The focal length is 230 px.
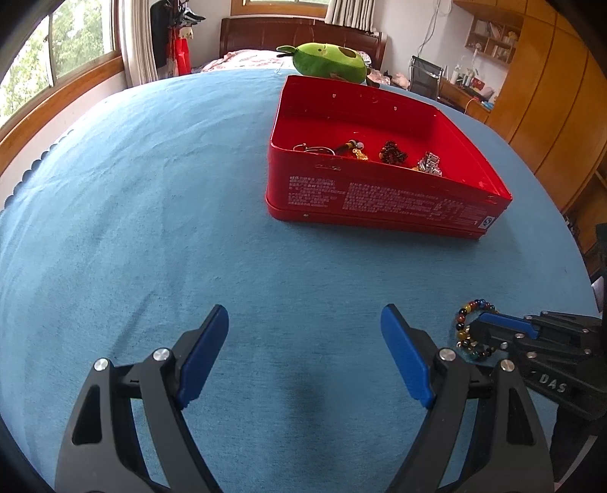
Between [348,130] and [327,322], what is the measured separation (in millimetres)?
280

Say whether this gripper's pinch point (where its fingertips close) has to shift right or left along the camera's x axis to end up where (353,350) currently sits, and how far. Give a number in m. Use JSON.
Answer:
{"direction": "right", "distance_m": 0.033}

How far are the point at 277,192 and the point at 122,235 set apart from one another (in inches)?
5.91

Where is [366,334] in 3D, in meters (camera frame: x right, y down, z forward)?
(0.043, 0.059, 0.150)

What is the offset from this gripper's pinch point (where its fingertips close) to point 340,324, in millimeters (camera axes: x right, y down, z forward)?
(25, 16, 22)

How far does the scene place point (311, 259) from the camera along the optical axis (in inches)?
7.02

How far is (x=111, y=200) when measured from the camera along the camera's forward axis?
0.617 ft

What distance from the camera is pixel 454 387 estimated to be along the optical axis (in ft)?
0.174

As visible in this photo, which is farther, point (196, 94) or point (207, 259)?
point (196, 94)

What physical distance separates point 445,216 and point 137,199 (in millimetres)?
307

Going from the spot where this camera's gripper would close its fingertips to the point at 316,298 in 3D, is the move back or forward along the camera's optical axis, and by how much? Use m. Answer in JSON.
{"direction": "forward", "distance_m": 0.031}

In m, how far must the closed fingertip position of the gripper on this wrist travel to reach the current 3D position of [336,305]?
0.038

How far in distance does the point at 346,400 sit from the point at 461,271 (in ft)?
0.529

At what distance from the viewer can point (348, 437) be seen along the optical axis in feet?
0.360

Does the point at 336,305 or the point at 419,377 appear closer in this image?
the point at 419,377

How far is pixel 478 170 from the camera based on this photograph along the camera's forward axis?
0.222 m

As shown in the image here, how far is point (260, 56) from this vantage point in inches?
64.46

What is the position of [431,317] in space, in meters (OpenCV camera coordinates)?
(0.102, 0.054, 0.162)

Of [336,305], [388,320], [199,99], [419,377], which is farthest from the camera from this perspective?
[199,99]

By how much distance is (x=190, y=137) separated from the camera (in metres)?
0.262

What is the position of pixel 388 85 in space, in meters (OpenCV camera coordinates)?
(0.258, -0.503, 0.552)

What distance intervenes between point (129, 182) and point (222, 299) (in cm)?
19.2

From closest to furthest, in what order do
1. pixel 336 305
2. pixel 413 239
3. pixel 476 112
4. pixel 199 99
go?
pixel 336 305
pixel 413 239
pixel 199 99
pixel 476 112

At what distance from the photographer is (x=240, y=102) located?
338 millimetres

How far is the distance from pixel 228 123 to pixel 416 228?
0.283m

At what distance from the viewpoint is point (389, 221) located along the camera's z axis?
0.644ft

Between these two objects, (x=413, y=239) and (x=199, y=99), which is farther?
(x=199, y=99)
